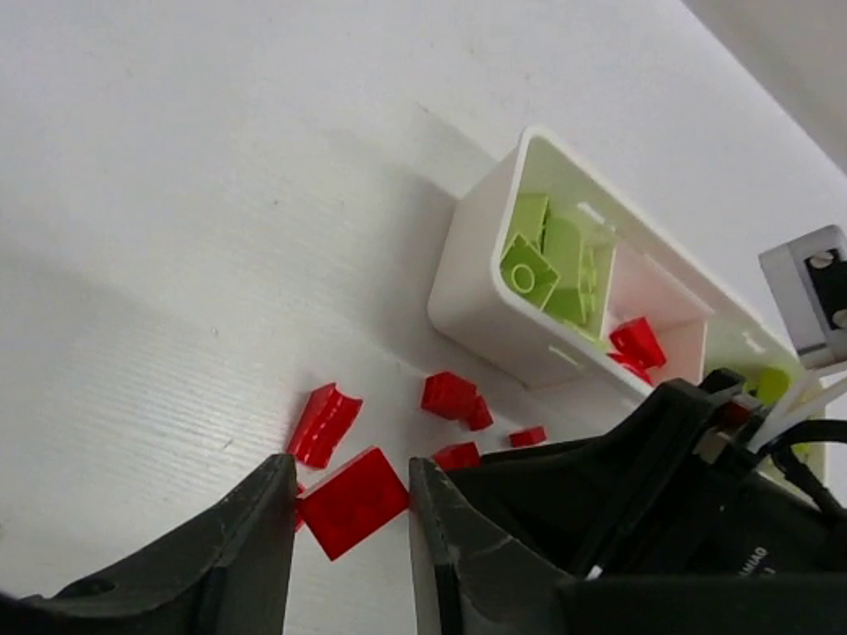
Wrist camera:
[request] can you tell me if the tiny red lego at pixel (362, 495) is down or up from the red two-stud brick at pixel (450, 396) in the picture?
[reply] Down
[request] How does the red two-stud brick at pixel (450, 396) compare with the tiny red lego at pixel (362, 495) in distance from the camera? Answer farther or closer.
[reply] Farther
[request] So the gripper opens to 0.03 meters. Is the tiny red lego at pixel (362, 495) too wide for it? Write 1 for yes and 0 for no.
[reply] 0
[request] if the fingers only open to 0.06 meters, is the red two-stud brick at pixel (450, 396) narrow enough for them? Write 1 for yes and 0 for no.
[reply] 1
